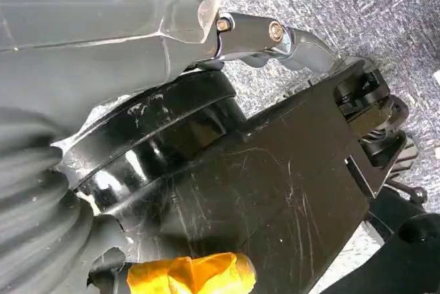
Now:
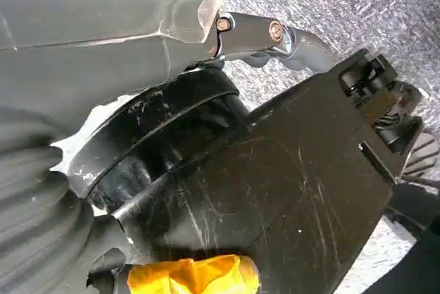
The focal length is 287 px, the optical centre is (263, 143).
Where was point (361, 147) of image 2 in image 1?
[346, 161]
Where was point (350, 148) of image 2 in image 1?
[337, 162]
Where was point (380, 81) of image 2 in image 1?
[372, 96]
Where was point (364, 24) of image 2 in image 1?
[364, 21]
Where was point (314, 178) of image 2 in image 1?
[300, 190]
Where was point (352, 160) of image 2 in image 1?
[336, 174]
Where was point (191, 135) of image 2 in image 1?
[187, 141]
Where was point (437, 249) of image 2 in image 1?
[401, 255]
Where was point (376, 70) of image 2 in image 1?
[370, 83]
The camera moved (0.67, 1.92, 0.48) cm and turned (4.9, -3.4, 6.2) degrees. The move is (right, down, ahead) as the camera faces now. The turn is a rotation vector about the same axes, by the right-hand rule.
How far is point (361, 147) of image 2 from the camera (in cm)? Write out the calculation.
Same point in image 1: (346, 161)
Lens distortion: small
With the camera's turn undone = (346, 161) rotated by (-4.9, 3.4, -6.2) degrees = (368, 176)
Shift in y = 176 - 147 = 29 px
Pixels from centre = 176 - 143 = 33 px
Depth = (focal length * move down - pixels from centre * move ahead) / shift = (287 * 1.92 - 33 * 0.48) / 29 = (551.04 - 15.84) / 29 = 535.2 / 29 = 18.5 cm
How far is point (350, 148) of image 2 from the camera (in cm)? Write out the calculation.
Same point in image 1: (337, 162)
Lens distortion: small
With the camera's turn undone = (337, 162) rotated by (-4.9, 3.4, -6.2) degrees = (359, 178)
Shift in y = 178 - 148 = 30 px
Pixels from centre = 178 - 143 = 35 px
Depth = (focal length * move down - pixels from centre * move ahead) / shift = (287 * 1.92 - 35 * 0.48) / 30 = (551.04 - 16.8) / 30 = 534.24 / 30 = 17.8 cm
